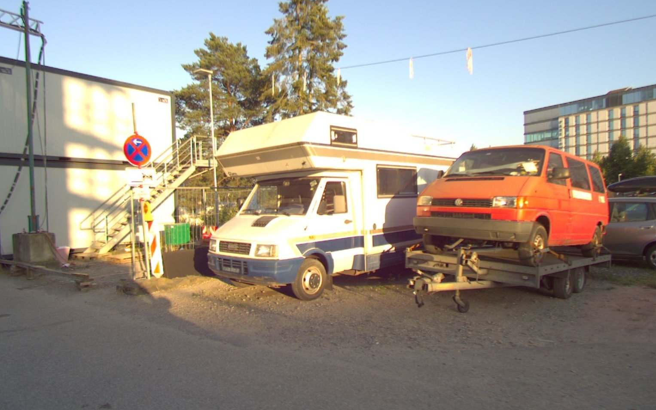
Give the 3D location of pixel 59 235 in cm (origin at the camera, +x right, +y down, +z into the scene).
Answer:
(-826, 92, 1259)

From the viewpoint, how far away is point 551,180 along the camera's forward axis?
21.9 feet

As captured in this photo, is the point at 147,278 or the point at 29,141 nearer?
the point at 147,278

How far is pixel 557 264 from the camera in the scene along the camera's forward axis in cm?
671

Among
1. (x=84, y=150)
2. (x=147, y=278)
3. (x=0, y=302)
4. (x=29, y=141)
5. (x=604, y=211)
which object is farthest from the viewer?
(x=84, y=150)

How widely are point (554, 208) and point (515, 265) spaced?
1188 millimetres

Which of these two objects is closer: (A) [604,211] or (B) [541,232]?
(B) [541,232]

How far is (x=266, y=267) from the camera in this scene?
631 centimetres

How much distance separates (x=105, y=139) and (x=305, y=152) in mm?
10219

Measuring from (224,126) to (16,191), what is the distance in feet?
84.3

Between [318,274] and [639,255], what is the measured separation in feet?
24.1

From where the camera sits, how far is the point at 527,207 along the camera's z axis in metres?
6.06

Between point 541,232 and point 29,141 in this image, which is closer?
point 541,232

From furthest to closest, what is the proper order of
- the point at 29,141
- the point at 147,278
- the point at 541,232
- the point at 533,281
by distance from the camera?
the point at 29,141, the point at 147,278, the point at 541,232, the point at 533,281

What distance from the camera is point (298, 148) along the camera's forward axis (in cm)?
661

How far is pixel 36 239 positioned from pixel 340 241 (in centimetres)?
815

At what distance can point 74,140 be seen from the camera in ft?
42.7

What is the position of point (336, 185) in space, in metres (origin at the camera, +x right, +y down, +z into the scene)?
(0.15, -0.35, 8.03)

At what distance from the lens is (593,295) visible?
7.36 meters

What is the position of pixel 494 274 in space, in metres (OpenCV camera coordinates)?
(2.41, 0.98, 6.42)

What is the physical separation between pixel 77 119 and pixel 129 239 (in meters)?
4.14

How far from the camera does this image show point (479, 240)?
6.77 metres

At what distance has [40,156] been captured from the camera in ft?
40.1
